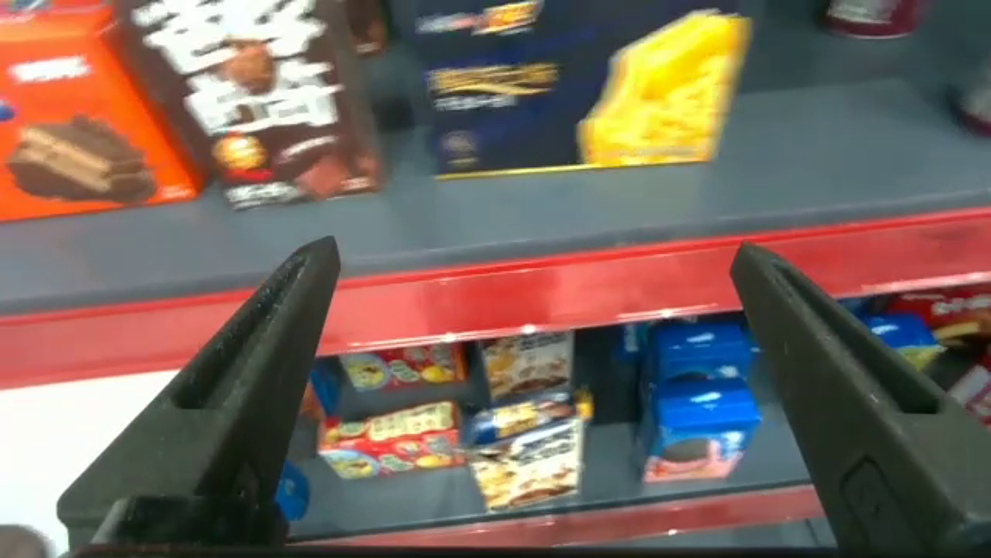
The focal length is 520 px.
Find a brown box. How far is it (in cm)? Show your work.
Position in the image: (242, 62)
Endpoints: (165, 108), (356, 77)
Size in the image = √((356 - 165)² + (108 - 77)²) = 193 px
Physical size ≈ 9.5 cm
Distance = focal length × physical size / size in the image = 520 × 9.5 / 193 = 25.6 cm
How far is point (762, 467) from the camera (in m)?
0.57
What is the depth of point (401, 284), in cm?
26.1
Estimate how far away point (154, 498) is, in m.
0.06
